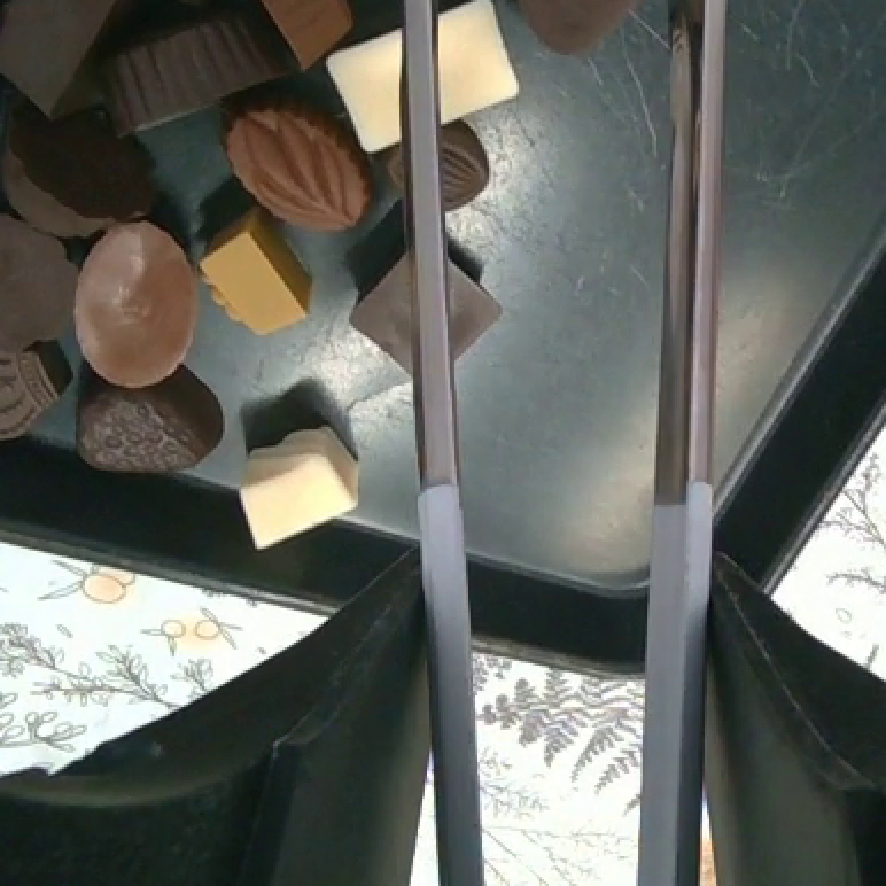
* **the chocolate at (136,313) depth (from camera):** 8 inches
